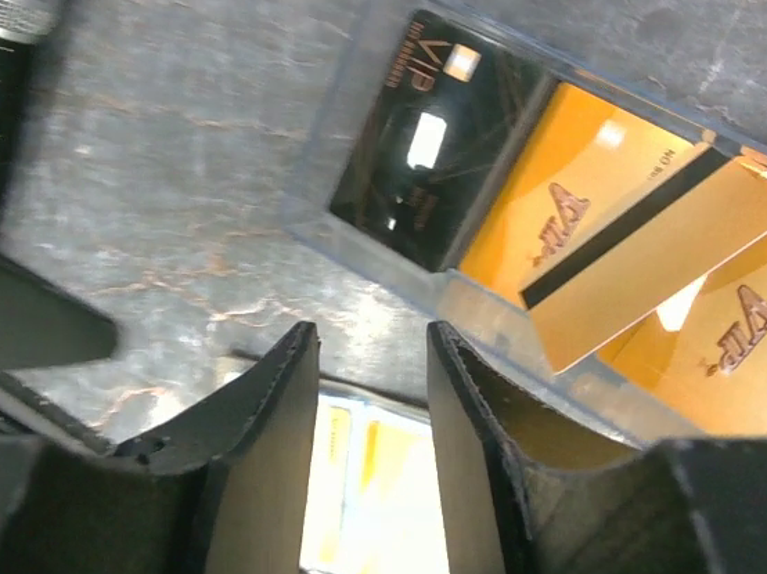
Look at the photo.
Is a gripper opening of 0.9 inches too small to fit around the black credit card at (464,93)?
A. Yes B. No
A
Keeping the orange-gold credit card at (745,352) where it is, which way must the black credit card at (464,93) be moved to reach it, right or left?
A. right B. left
A
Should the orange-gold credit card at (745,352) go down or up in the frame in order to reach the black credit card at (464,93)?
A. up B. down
A
